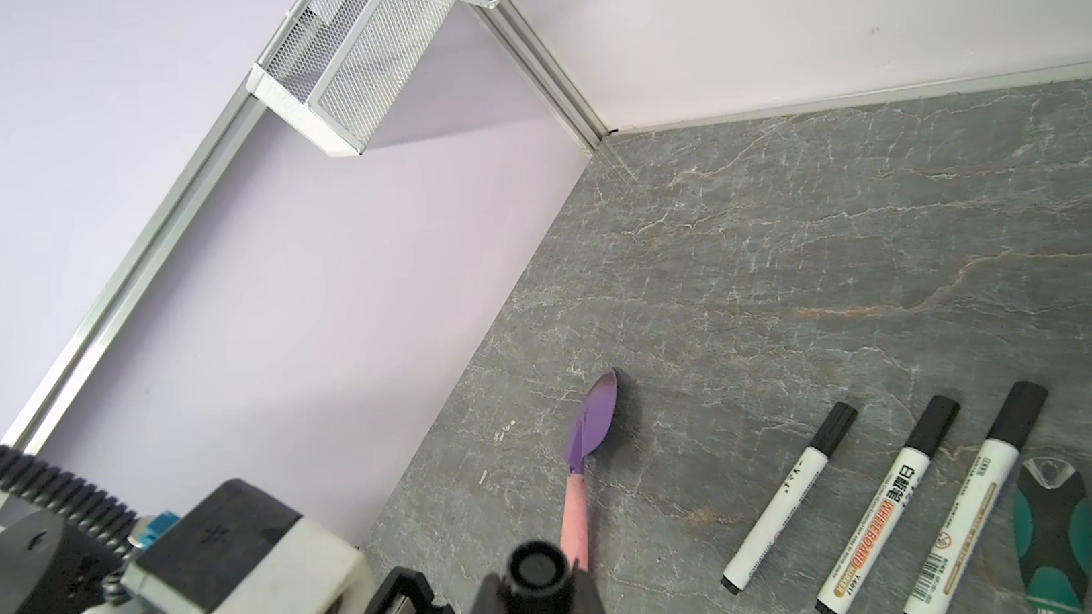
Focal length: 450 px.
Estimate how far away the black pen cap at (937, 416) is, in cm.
25.1
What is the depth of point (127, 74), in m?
0.44
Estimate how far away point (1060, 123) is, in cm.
28.8
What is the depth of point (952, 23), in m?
0.32
